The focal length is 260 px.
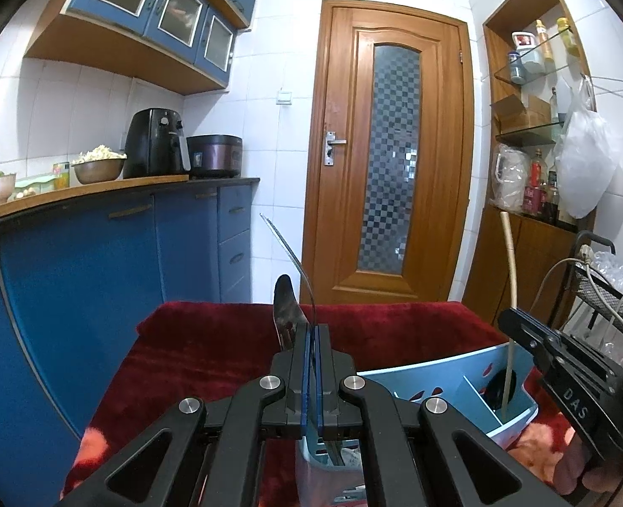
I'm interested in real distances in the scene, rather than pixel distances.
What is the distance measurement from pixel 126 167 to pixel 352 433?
108.5 cm

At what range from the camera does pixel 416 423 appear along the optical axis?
0.061m

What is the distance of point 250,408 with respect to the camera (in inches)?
2.46

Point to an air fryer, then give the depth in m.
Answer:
(153, 143), 0.760 m

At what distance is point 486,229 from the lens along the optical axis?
1043mm

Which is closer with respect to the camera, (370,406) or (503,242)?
(370,406)

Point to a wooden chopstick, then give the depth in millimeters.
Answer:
(513, 287), 160 millimeters

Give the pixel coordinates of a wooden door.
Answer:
(391, 177)

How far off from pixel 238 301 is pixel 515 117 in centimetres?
163.7

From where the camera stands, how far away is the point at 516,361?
15.6 cm

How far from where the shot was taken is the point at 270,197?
1.359 metres

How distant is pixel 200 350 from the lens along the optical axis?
0.292m

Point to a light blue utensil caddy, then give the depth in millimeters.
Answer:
[425,371], 145 millimeters

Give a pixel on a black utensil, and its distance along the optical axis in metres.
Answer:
(495,392), 0.159 metres

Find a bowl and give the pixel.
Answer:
(98, 168)

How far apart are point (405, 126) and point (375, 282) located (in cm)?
85.2

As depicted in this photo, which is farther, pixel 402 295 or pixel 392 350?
pixel 402 295

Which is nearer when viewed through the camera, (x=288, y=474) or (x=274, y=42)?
(x=288, y=474)

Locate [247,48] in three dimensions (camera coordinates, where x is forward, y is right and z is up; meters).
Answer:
(1.121, -0.366, 1.176)

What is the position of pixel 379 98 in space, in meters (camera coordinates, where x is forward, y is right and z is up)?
(1.140, 0.346, 0.800)

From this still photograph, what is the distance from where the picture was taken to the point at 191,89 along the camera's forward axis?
1134 millimetres

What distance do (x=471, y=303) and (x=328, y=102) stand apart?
1247mm

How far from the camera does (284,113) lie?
122.4 centimetres
